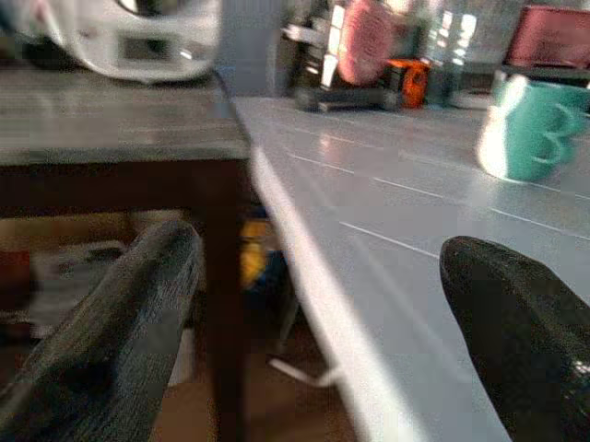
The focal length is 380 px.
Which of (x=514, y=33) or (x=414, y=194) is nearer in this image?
(x=414, y=194)

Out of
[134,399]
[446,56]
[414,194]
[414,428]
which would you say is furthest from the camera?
[446,56]

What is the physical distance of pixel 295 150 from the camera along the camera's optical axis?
0.411 metres

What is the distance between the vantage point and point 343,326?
0.180 metres

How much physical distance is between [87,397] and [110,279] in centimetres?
2.2

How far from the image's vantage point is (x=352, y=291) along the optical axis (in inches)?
7.28

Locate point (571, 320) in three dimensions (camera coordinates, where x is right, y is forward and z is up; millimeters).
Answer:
(46, 62, -17)

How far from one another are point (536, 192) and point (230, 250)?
370 mm

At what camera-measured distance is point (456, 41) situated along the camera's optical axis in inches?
27.12

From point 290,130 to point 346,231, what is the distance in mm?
288

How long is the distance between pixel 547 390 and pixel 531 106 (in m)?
0.342

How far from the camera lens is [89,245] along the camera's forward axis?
91.4 centimetres

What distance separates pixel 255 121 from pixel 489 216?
358 millimetres

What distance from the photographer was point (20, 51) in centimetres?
79.6

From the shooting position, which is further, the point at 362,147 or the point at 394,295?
the point at 362,147

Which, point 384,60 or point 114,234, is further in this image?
point 114,234

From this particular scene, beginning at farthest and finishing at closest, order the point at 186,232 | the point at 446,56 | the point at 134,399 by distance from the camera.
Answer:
the point at 446,56
the point at 186,232
the point at 134,399

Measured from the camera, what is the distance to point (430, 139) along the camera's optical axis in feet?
1.622

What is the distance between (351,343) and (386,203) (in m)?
0.144

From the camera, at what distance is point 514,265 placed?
7.7cm

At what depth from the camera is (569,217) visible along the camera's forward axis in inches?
11.60

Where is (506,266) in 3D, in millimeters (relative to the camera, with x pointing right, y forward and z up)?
(43, 78, -10)

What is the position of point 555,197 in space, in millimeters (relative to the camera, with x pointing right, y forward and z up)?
(229, 332, 20)
